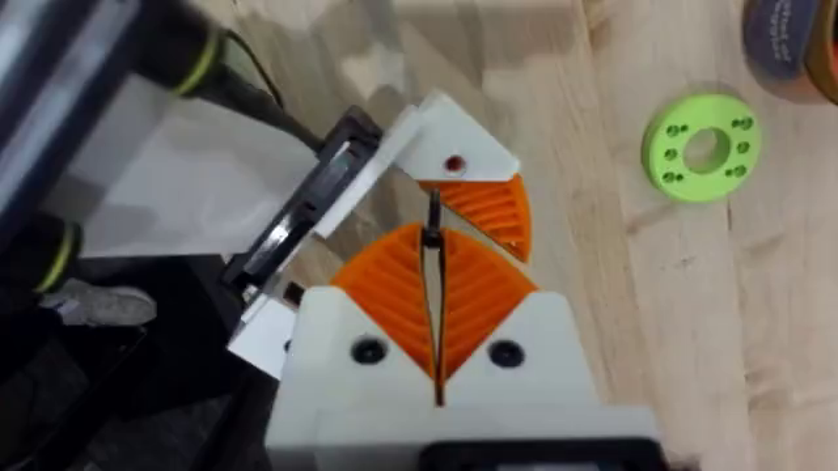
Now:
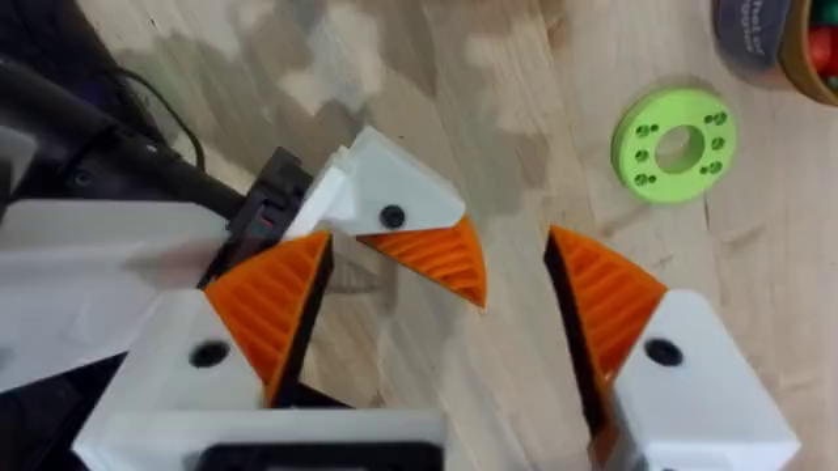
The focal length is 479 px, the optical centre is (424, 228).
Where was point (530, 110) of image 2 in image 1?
[568, 106]
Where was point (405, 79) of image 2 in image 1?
[455, 68]
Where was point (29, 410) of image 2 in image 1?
[41, 392]
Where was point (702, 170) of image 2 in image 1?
[727, 173]
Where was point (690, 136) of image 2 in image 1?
[717, 139]
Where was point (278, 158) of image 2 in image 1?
[354, 108]
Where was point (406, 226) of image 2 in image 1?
[466, 177]
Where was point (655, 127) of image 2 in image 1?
[684, 128]
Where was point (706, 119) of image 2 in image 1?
[733, 123]
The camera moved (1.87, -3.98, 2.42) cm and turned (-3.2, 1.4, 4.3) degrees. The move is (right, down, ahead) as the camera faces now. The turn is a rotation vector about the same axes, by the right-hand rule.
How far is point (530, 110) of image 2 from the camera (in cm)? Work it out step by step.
Match in image 1: (568, 106)
Lens distortion: small
Without the rotation = (568, 106) rotated by (3.2, -1.4, -4.3) degrees = (547, 68)
Shift in y = 68 - 110 = -42 px
Pixels from centre = 68 - 228 = -160 px
Depth = (focal length × move down - pixels from centre × move ahead) / shift = (479 × (-3.98) - (-160) × 2.42) / (-42) = (-1906.42 - (-387.2)) / (-42) = -1519.22 / (-42) = 36.2 cm
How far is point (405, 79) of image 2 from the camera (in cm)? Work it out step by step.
Match in image 1: (455, 68)
Lens distortion: small
Without the rotation = (455, 68) rotated by (3.2, -1.4, -4.3) degrees = (430, 36)
Shift in y = 36 - 79 = -43 px
Pixels from centre = 36 - 228 = -192 px
Depth = (focal length × move down - pixels from centre × move ahead) / shift = (479 × (-3.98) - (-192) × 2.42) / (-43) = (-1906.42 - (-464.64)) / (-43) = -1441.78 / (-43) = 33.5 cm
